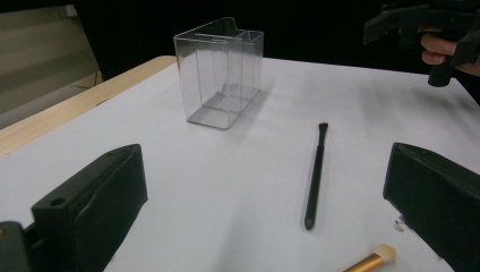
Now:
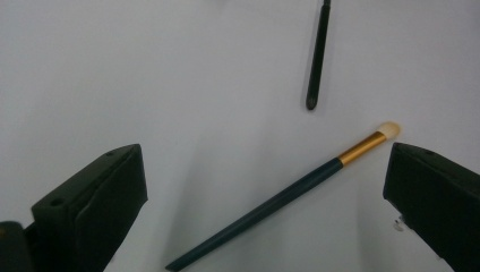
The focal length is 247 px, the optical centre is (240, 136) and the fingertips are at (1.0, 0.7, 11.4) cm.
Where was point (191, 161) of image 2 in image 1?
out of view
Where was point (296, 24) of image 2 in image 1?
[296, 158]
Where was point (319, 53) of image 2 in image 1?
[316, 182]
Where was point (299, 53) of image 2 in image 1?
[299, 181]
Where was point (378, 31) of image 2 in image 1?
[367, 165]
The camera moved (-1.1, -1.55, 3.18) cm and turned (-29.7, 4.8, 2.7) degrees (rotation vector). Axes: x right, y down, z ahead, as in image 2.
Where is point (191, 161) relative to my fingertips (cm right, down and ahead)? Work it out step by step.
Same point in image 1: out of view, so can't triangulate
Estimated depth ≈ 14.6 cm
Right of the camera = (x - centre x) × depth / focal length = (191 - 240) × 14.6 / 247 = -2.9 cm
Down from the camera = (y - centre y) × depth / focal length = (161 - 136) × 14.6 / 247 = 1.5 cm
From the fingertips = (right, down, depth) - fingertips = (-2.9, 1.5, 14.6) - (1.0, 0.7, 11.4) = (-3.9, 0.8, 3.2) cm
Between the fingers? no
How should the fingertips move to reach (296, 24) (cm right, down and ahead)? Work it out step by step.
Same point in image 1: (296, 158)
Lens distortion: small
Without the rotation = (296, 158) rotated by (29.7, -4.8, -2.7) degrees = (276, 21)
Disparity in x = 276 - 296 = -20 px
Pixels from centre = 276 - 240 = 36 px
Depth = (focal length × move right - pixels from centre × move ahead) / disparity = (247 × (-1.1) - 36 × 3.18) / (-20) = (-271.7 - 114.48) / (-20) = -386.18 / (-20) = 19.3 cm
Right of the camera = (x - centre x) × depth / focal length = (296 - 240) × 19.3 / 247 = 4.4 cm
Down from the camera = (y - centre y) × depth / focal length = (24 - 136) × 19.3 / 247 = -8.8 cm
From the fingertips = (right, down, depth) - fingertips = (4.4, -8.8, 19.3) - (1.0, 0.7, 11.4) = (3.4, -9.5, 7.9) cm
Between the fingers? no
